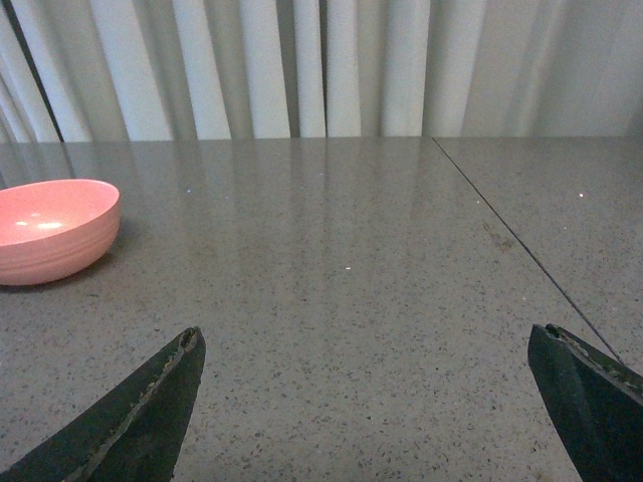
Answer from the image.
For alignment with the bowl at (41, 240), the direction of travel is left.
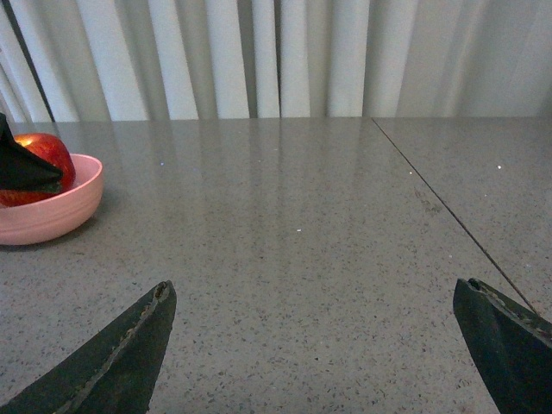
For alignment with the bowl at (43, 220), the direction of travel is left.
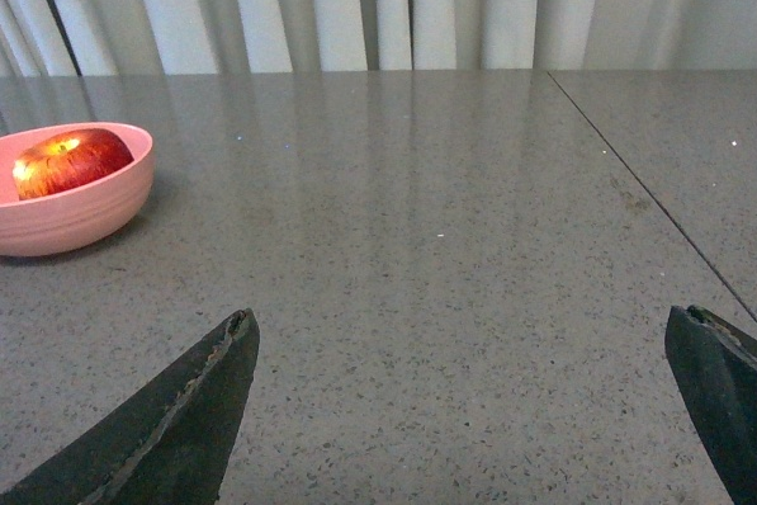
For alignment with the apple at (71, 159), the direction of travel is left.
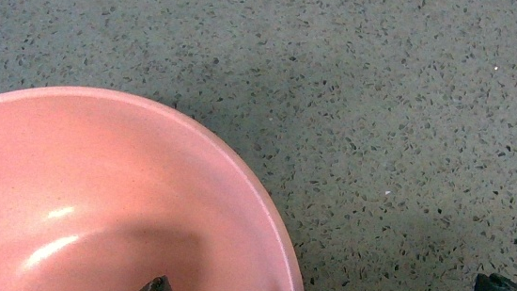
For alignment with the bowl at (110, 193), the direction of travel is left.
